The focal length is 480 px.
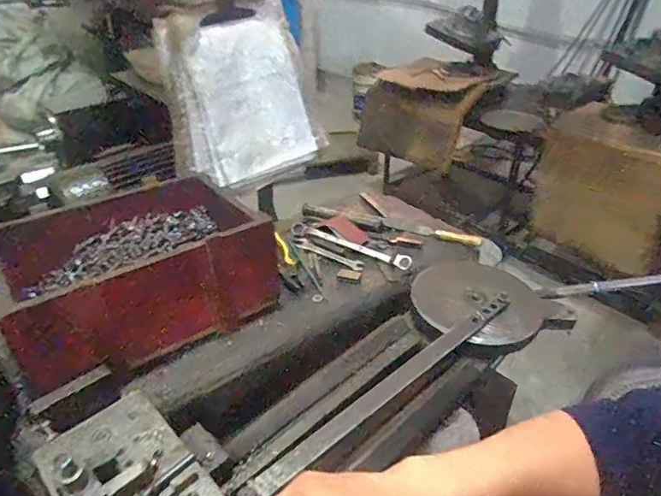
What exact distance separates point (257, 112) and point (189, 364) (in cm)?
51.6

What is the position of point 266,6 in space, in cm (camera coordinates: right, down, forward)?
(-12.2, -46.0, 92.0)

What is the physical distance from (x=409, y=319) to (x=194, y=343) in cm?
31.8

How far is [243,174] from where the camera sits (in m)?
0.955

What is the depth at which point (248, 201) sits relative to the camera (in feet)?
3.175

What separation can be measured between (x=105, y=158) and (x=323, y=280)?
1.867 feet

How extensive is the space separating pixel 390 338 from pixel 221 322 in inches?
10.10

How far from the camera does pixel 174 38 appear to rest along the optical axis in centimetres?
83.1

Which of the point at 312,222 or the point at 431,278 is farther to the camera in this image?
the point at 312,222

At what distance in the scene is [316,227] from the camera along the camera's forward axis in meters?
0.954

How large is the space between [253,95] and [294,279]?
14.94 inches

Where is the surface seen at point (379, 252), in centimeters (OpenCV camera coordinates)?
(9.1, 0.9, 89.7)

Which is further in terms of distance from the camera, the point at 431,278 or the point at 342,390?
the point at 431,278

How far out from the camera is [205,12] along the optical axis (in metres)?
0.854

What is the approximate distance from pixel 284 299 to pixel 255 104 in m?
0.404

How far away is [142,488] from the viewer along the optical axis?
0.417 meters

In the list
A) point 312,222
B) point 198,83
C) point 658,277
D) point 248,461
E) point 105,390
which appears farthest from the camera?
point 312,222

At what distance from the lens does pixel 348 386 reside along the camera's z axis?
2.130 feet

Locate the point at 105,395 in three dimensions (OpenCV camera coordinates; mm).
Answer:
(-282, 185, 598)

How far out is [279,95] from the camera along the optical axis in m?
0.973

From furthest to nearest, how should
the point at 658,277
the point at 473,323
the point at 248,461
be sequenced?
the point at 658,277
the point at 473,323
the point at 248,461

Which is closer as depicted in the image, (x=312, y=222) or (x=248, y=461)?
(x=248, y=461)

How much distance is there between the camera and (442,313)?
71.6 centimetres
